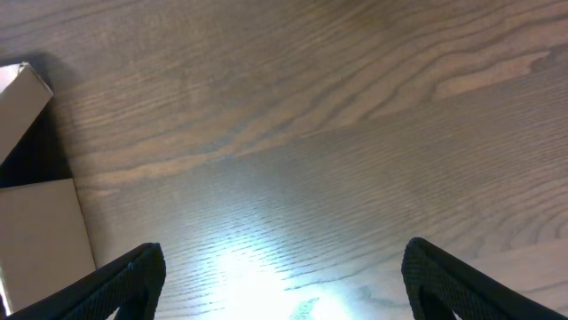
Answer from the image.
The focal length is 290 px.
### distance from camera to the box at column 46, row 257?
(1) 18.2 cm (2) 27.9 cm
2

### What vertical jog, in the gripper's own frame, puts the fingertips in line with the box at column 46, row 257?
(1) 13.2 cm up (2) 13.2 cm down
2

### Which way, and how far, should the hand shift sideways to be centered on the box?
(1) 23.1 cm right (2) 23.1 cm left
2

